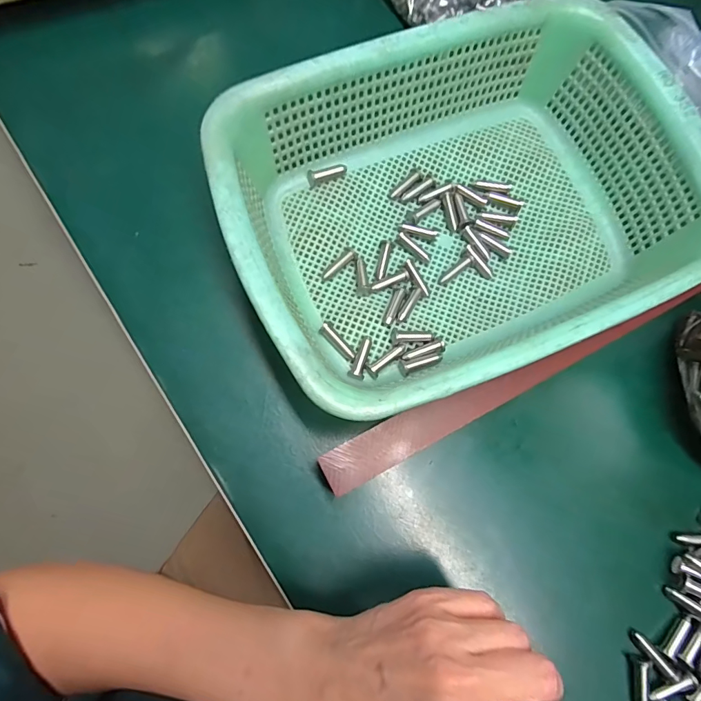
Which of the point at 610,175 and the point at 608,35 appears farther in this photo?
the point at 610,175

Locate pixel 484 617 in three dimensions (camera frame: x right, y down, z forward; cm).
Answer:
(6.2, 12.2, 18.5)

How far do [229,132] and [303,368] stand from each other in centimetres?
14.7

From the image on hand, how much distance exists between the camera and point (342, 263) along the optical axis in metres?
0.304

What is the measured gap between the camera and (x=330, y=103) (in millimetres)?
282

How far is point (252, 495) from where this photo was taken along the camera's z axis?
26.4cm

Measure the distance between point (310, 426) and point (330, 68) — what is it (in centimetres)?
22.7

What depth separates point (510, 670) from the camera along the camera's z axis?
16.3cm

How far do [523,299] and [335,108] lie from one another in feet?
0.624

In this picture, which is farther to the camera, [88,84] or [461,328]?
[88,84]

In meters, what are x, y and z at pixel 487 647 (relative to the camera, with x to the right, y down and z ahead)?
(0.058, 0.126, 0.170)

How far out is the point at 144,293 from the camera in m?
0.307

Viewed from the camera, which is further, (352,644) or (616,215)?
(616,215)

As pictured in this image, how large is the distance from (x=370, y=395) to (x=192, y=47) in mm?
379

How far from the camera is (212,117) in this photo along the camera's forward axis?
244mm

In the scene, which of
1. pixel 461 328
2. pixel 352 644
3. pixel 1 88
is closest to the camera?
pixel 352 644

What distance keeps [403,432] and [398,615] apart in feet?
0.305

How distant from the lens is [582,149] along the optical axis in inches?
12.82

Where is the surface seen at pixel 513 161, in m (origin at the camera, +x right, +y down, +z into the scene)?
(0.134, -0.154, 0.340)

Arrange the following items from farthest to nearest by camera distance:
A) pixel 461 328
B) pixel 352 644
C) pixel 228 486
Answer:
pixel 461 328 > pixel 228 486 > pixel 352 644

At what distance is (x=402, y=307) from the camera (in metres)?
0.296

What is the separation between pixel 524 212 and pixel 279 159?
0.196 m

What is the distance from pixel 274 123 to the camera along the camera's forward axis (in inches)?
10.82
